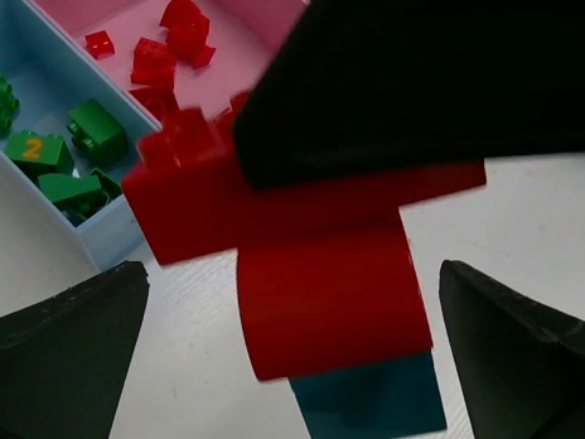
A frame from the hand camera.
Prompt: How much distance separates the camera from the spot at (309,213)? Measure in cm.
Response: 9.1 cm

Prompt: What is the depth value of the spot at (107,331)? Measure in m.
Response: 0.126 m

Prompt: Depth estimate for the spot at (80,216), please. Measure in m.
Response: 0.303 m

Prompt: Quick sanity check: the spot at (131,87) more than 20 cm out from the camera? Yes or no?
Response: yes

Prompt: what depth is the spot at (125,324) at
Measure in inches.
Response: 5.4 in

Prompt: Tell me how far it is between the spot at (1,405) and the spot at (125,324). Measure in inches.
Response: 2.1 in

